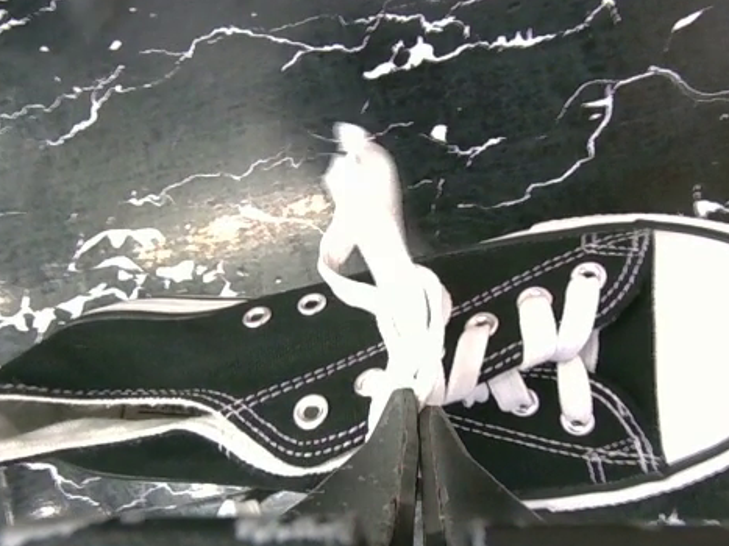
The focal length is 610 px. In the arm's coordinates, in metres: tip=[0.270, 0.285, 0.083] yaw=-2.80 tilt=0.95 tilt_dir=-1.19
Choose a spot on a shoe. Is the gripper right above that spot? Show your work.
Shoe: pixel (612, 359)
Going straight down, the gripper lands at: (434, 407)
Error right in the picture ≈ 0.053 m
Error up in the picture ≈ 0.015 m
Picture right, in the arm's axes = (cos(yaw), sin(yaw)) = (cos(-2.80), sin(-2.80)) = (-0.942, -0.335)
Picture up, in the arm's axes = (-sin(yaw), cos(yaw)) = (0.335, -0.942)
Move = error right · picture right + error up · picture up = 0.053 · (-0.942, -0.335) + 0.015 · (0.335, -0.942) = (-0.045, -0.032) m
Target = tip + move = (0.270, 0.285) + (-0.045, -0.032) = (0.225, 0.253) m
Distance to move = √((-0.045)² + (-0.032)²) = 0.055 m
Lined up (within 0.02 m)? 0.055 ≥ 0.02, so no
